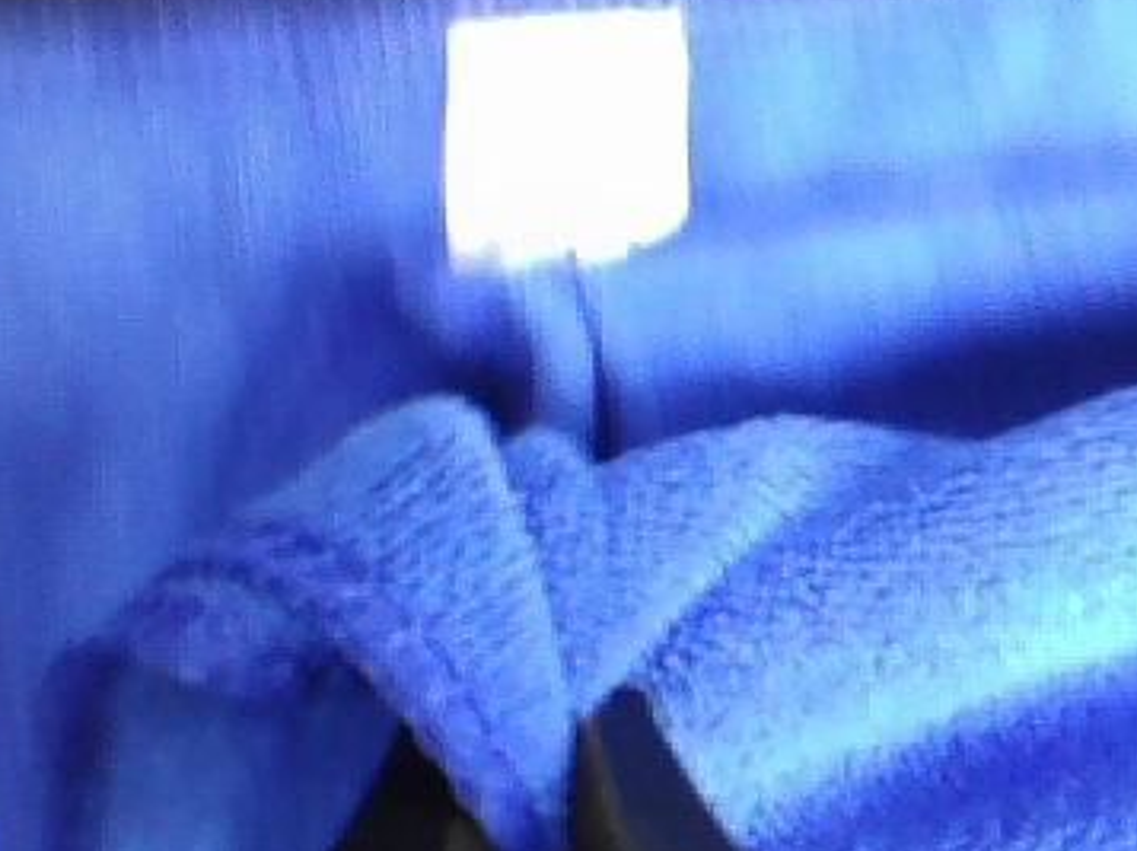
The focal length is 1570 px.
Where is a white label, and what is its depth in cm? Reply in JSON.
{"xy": [565, 157], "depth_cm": 16.2}
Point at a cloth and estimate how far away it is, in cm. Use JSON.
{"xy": [1039, 486], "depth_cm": 16.7}
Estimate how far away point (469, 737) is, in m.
0.10
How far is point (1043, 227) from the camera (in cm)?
18.2
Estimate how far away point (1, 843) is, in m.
0.15
